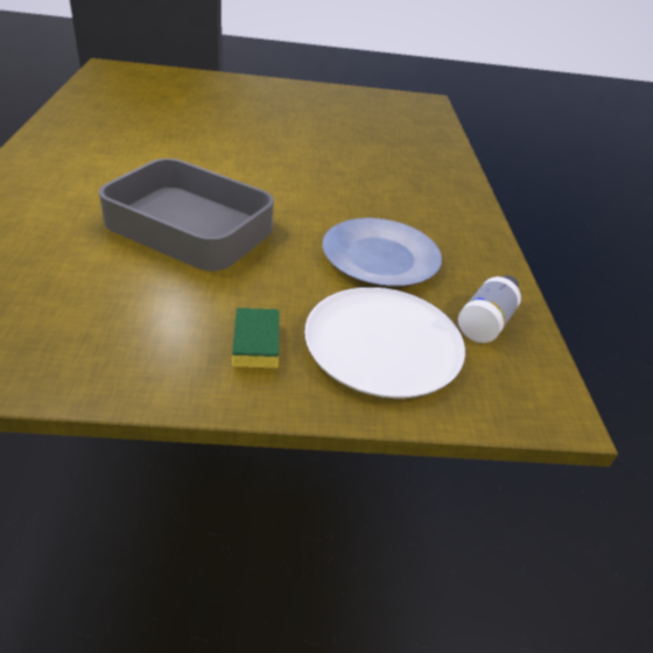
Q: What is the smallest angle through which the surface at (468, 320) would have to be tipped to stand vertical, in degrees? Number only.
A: 0
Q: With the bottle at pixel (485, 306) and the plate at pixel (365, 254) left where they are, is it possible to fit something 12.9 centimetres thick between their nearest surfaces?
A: nope
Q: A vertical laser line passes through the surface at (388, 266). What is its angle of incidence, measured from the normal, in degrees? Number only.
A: 0
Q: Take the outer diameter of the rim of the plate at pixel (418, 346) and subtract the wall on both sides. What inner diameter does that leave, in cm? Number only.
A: 22.0
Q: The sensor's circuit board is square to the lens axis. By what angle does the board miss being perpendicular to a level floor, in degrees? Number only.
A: 40
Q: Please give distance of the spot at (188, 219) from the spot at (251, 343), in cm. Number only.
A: 36.2
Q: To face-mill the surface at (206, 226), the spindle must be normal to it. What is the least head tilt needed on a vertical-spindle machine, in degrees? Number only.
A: 0
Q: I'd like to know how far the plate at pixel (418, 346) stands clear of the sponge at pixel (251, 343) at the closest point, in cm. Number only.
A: 3.6
